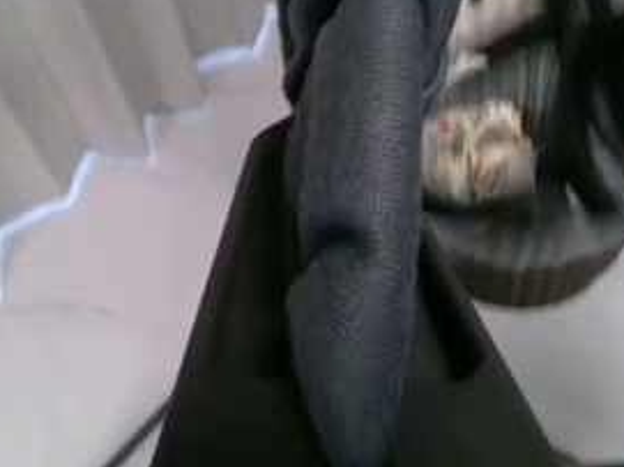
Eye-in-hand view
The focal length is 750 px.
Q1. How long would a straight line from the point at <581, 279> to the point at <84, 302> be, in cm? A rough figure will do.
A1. 87cm

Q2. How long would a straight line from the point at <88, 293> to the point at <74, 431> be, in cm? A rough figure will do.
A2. 26cm

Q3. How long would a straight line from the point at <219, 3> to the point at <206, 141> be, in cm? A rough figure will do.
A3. 30cm

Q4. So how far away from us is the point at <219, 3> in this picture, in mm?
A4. 1588mm

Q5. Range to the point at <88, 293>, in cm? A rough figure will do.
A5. 140cm

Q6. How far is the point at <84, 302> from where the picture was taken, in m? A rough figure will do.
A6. 1.39m

